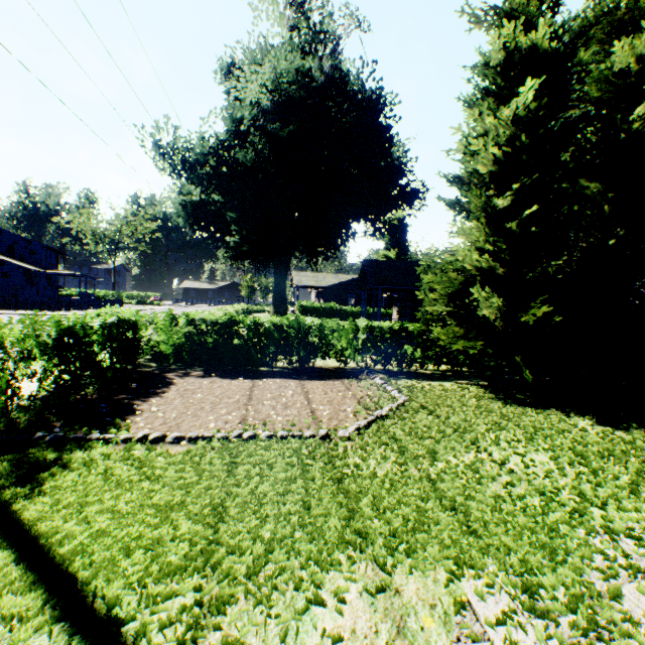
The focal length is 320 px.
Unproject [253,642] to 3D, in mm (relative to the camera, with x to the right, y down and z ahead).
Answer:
(-491, 2277, 2295)

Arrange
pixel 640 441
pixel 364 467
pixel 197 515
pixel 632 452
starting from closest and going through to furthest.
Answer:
1. pixel 197 515
2. pixel 364 467
3. pixel 632 452
4. pixel 640 441

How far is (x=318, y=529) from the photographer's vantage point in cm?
338

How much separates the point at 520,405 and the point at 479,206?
5404 mm

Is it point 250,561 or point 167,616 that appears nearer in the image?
point 167,616

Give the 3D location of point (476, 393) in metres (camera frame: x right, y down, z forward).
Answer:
(4.32, 2.00, 9.06)

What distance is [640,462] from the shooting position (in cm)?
544

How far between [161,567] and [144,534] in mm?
485

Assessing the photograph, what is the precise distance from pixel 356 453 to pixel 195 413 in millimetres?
3516

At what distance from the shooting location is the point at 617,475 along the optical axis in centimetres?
483

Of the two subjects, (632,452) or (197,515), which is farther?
(632,452)

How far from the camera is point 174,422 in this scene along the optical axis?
241 inches

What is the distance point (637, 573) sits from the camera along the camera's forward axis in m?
3.08

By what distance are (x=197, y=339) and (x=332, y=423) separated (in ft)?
22.5

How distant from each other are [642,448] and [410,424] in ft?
13.7

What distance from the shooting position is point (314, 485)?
418cm

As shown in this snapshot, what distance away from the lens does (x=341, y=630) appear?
7.91 feet

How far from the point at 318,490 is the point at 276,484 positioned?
1.81 ft

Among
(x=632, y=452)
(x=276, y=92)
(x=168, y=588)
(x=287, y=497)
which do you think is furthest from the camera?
(x=276, y=92)

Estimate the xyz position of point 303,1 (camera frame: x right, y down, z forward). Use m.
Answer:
(-1.06, -18.16, 18.25)

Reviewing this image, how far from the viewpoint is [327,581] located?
2.83 m

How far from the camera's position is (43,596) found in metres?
2.48

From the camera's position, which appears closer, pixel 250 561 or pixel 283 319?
pixel 250 561
